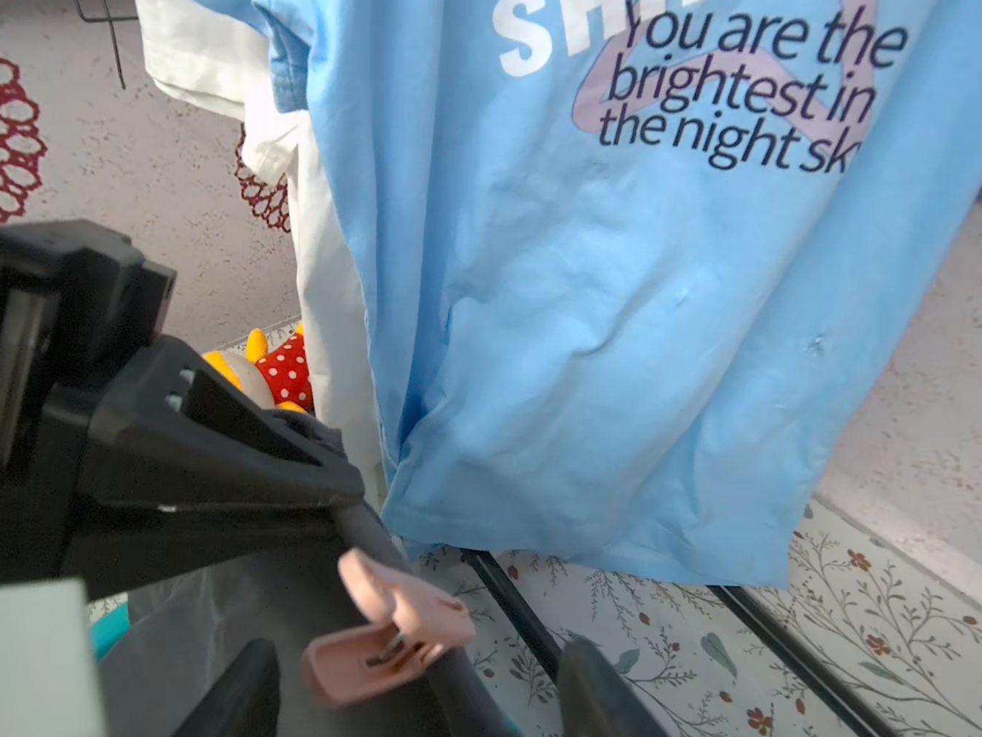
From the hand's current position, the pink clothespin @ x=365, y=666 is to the left.
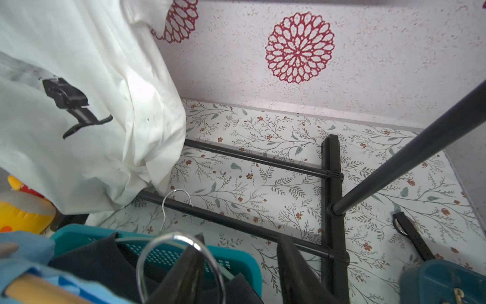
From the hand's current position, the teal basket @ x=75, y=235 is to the left.
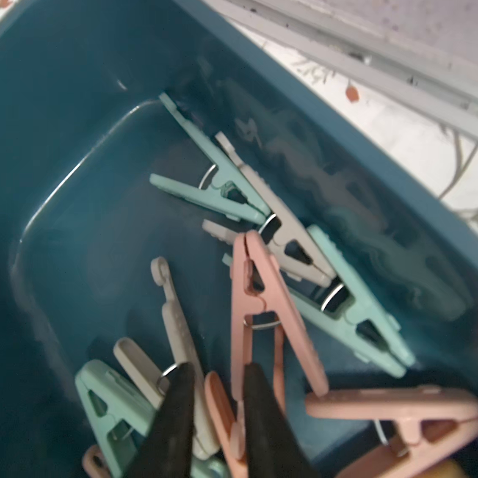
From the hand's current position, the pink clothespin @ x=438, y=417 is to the right.
